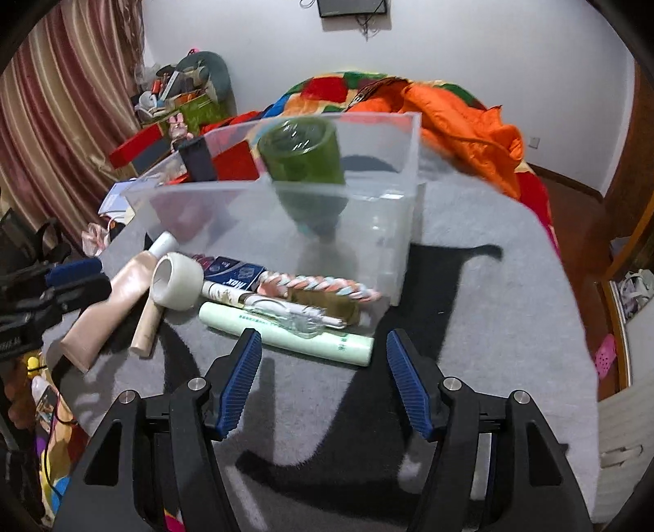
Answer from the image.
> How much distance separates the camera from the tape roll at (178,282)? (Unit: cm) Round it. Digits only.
15
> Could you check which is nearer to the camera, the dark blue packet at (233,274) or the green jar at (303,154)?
green jar
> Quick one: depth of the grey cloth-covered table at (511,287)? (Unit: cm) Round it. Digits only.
14
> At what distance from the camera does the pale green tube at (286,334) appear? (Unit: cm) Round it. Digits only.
13
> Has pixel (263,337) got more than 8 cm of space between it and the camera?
yes
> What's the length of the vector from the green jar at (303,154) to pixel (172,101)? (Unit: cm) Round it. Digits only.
185
